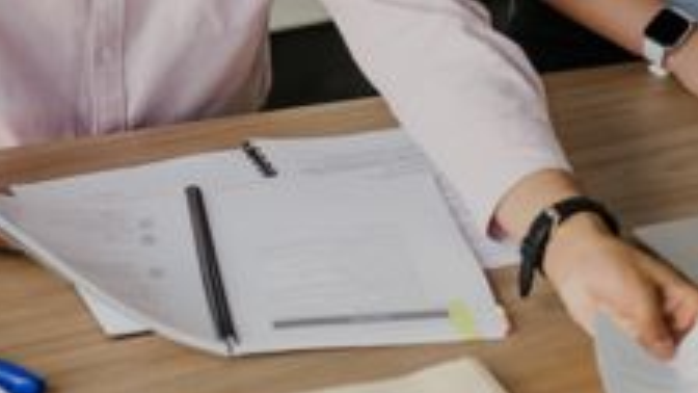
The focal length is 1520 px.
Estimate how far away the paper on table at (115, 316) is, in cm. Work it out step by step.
Opposite edges: (75, 285), (148, 332)
Real span across the view ≈ 6.1 cm
Span in pixels = sqrt((148 - 75)^2 + (332 - 285)^2) = 87 px
Distance from the camera = focal length * real span / span in pixels = 1520 * 6.1 / 87 = 106.6 cm
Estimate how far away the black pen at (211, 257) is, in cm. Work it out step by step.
Opposite edges: (190, 185), (229, 351)
Real span across the view ≈ 12.5 cm
Span in pixels = sqrt((229 - 190)^2 + (351 - 185)^2) = 171 px
Distance from the camera = focal length * real span / span in pixels = 1520 * 12.5 / 171 = 111.1 cm
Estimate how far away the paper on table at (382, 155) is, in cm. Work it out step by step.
Opposite edges: (248, 141), (516, 257)
Real span across the view ≈ 25.2 cm
Span in pixels = sqrt((516 - 248)^2 + (257 - 141)^2) = 292 px
Distance from the camera = focal length * real span / span in pixels = 1520 * 25.2 / 292 = 131.2 cm
